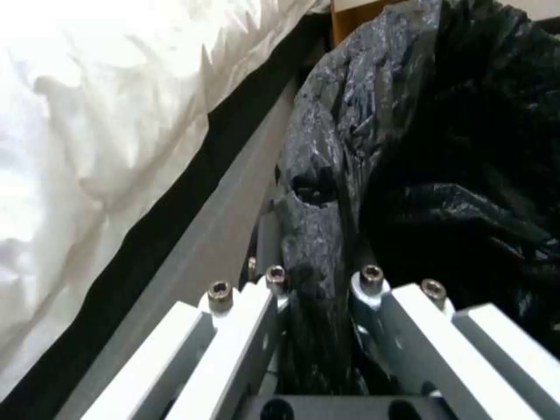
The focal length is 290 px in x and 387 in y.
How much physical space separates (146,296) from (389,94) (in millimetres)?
452

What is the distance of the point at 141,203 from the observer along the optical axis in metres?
0.415

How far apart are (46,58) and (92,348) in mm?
277

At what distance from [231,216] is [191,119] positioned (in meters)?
0.212

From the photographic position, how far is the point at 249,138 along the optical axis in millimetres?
732

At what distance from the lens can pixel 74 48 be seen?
0.322m

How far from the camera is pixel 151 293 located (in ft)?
1.515

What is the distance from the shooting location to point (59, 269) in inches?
12.55

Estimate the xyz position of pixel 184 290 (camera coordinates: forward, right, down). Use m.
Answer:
(0.508, -0.170, 0.110)

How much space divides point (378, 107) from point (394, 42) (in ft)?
0.079

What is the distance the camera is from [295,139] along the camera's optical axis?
11.2 centimetres

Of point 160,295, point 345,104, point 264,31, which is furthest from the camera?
point 264,31

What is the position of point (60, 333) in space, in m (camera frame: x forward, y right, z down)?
(0.331, -0.257, 0.110)

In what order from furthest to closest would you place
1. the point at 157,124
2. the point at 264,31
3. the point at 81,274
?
the point at 264,31 → the point at 157,124 → the point at 81,274

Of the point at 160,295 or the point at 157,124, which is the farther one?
the point at 160,295

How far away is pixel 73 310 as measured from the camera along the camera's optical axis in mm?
342

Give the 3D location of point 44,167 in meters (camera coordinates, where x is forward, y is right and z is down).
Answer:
(0.298, -0.249, -0.033)

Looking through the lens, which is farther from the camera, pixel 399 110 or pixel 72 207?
pixel 72 207

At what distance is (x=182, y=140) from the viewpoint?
45.5 cm

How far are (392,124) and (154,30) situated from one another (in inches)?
15.58

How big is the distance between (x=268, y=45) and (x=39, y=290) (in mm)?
604

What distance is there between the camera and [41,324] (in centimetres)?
31.3

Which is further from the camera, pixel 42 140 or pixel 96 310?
pixel 96 310
